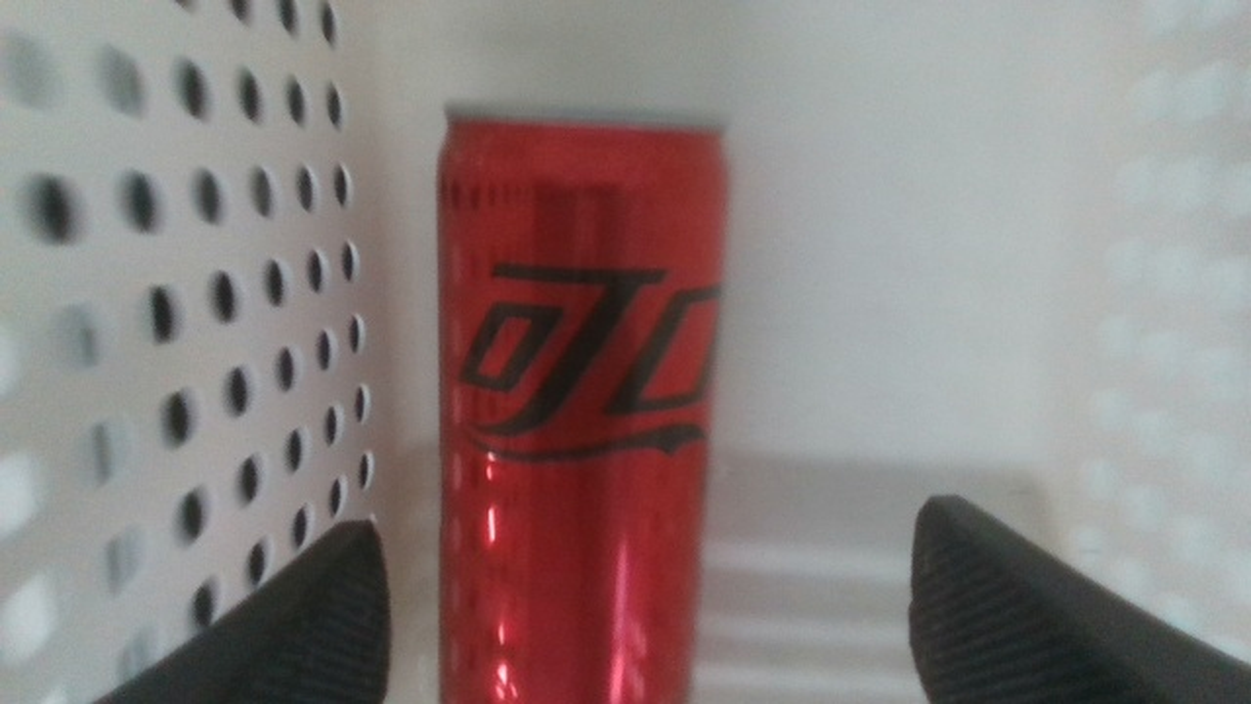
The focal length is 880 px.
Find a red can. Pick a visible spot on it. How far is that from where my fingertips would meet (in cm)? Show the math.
Where the fingertips would meet: pixel (655, 581), depth ~ 11.9 cm
Red can: pixel (579, 194), depth ~ 15.5 cm
Forward = object depth - fingertip depth = 15.5 - 11.9 = 3.6 cm
Right of the fingertips ~ -1.2 cm
Down from the fingertips ~ -5.8 cm
Straight-line distance = sqrt(forward**2 + right**2 + down**2) = sqrt(3.6**2 + (-1.2)**2 + (-5.8)**2) = 6.9 cm
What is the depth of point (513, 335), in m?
0.16
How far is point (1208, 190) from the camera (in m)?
0.19
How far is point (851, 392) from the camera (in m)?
0.21
